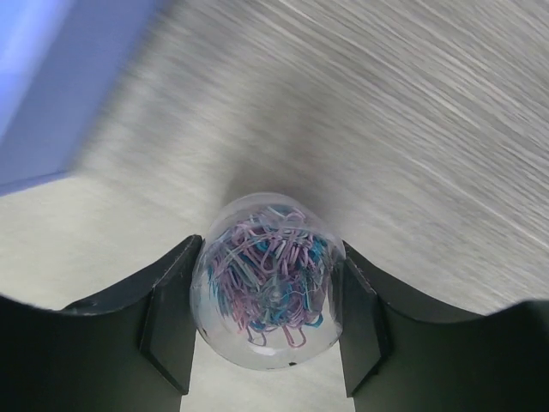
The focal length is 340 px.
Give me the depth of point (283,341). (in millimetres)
112 millimetres
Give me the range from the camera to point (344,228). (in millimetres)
186 millimetres
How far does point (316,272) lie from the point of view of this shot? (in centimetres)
11.3 centimetres
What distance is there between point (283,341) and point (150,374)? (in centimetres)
4.7 centimetres
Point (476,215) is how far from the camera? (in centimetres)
18.6 centimetres
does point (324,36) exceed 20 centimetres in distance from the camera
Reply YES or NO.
NO
